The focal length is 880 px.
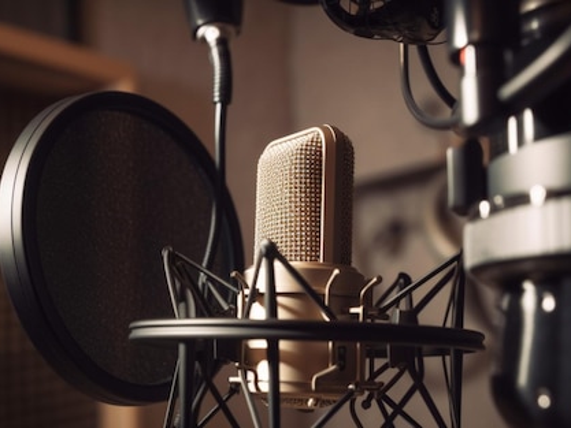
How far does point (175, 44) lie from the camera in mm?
1508

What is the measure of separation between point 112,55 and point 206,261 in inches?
38.2

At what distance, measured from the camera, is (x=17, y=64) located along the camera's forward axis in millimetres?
1235

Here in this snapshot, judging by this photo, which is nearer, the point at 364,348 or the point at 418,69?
the point at 364,348

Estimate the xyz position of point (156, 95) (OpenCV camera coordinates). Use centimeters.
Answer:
(-21, -20, 147)

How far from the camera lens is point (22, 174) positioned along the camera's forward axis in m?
0.45

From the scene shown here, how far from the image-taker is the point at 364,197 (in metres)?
1.30

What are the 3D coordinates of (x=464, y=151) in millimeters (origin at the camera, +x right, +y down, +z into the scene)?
(57, -20, 281)

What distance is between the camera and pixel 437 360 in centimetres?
110

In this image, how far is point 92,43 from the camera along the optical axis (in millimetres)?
1412

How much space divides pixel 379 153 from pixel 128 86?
402mm

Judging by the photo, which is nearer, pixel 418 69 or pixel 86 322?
pixel 86 322

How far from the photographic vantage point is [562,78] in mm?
240

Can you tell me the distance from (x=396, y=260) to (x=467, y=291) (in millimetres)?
146

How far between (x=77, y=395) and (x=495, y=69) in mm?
1212

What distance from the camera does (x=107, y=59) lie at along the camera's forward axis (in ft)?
4.36

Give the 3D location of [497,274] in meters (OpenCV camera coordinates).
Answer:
(0.06, 0.02, 0.27)

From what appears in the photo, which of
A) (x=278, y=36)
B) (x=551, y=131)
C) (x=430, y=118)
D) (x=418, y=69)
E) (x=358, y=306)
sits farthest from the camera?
(x=278, y=36)

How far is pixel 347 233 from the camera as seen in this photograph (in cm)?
47

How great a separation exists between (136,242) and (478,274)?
299 mm

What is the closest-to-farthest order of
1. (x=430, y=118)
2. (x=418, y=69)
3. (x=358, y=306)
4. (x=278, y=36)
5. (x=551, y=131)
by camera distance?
1. (x=551, y=131)
2. (x=430, y=118)
3. (x=358, y=306)
4. (x=418, y=69)
5. (x=278, y=36)

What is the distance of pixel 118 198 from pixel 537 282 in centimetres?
33

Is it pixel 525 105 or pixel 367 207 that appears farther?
pixel 367 207
